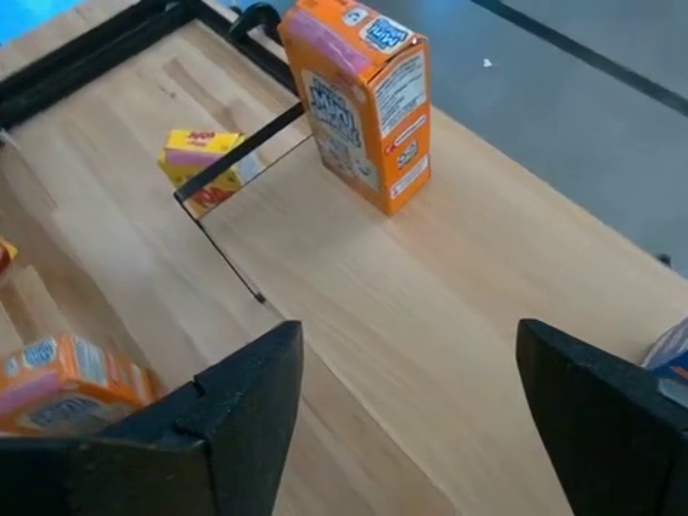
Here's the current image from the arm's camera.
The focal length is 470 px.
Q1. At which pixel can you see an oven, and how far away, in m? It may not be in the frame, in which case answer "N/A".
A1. N/A

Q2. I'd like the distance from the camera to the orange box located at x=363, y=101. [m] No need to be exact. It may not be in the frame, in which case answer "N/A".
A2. 0.2 m.

